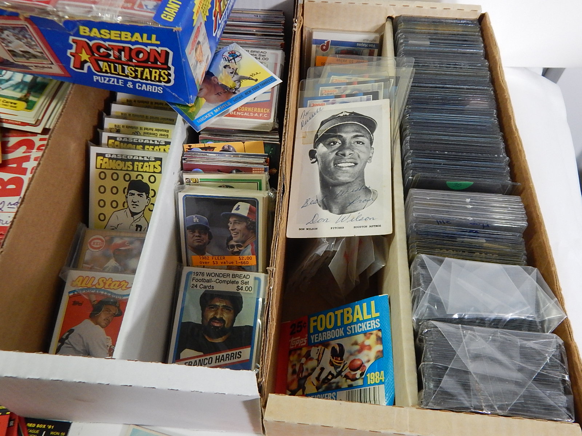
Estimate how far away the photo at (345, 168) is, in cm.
37.2
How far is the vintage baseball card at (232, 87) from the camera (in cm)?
39.4
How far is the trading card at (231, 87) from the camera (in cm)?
39.4
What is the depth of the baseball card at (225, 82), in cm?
39.4
